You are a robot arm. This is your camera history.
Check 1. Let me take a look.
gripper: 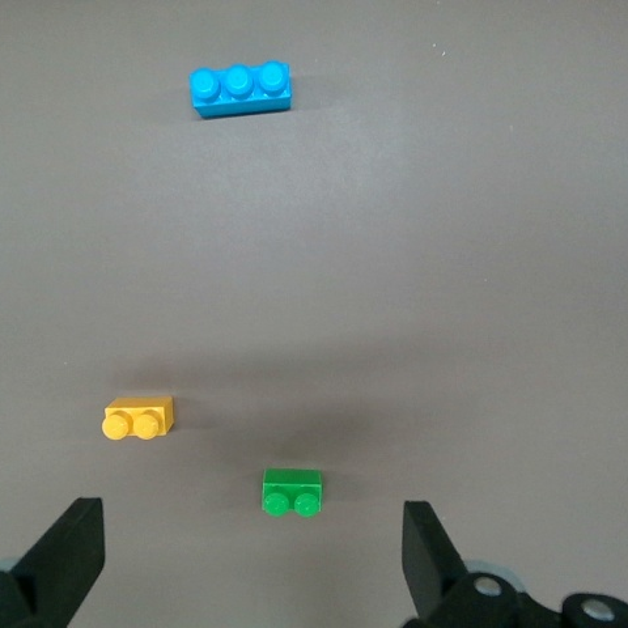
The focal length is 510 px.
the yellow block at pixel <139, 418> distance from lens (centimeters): 51.4
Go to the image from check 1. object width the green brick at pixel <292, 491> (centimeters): 6.3
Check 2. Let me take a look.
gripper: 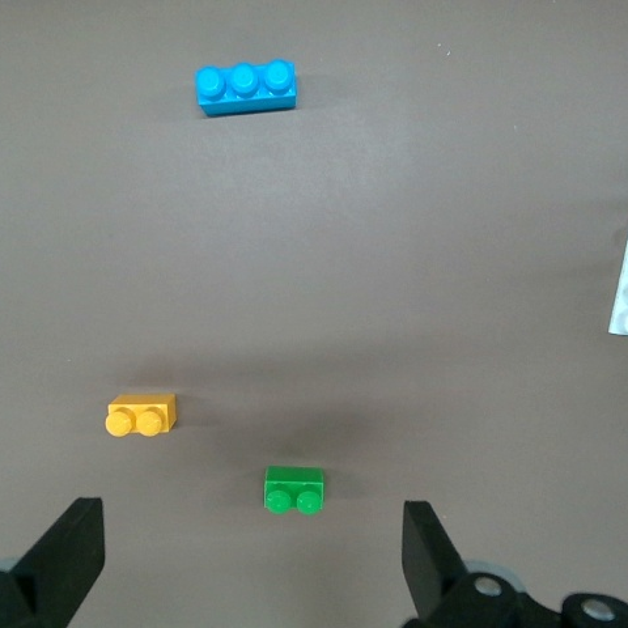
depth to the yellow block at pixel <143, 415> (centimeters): 51.6
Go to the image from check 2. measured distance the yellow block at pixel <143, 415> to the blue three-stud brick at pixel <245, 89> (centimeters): 33.3
